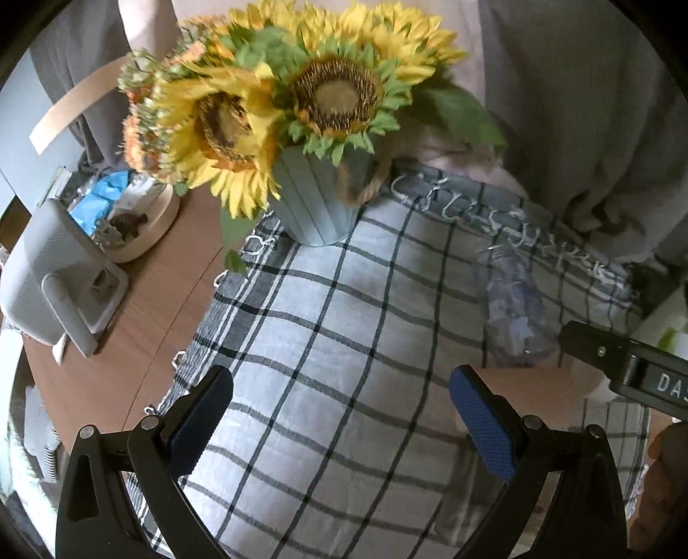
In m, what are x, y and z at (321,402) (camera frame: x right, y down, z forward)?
(-0.018, 0.102, 0.229)

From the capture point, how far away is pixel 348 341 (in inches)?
10.13

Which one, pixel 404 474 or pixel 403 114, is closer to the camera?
pixel 404 474

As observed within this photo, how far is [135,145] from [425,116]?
0.785ft

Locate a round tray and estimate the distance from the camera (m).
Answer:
(142, 224), 0.321 m

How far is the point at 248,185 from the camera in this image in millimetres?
133

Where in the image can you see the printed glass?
(516,314)

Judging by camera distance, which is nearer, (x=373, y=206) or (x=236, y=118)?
(x=236, y=118)

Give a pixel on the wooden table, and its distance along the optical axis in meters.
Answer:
(142, 327), 0.275 meters

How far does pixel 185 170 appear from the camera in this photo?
0.434 feet

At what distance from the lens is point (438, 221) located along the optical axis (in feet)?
1.080

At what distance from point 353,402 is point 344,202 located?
0.598 ft

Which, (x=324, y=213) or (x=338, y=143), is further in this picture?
(x=324, y=213)

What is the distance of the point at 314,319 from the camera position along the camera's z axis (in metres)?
0.270

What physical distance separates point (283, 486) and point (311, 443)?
0.172 feet

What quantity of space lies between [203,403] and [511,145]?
428mm

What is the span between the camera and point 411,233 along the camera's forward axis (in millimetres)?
320

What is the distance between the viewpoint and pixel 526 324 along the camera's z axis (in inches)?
9.98

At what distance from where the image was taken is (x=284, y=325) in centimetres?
26.7

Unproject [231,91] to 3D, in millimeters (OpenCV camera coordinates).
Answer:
(-48, -88, 83)
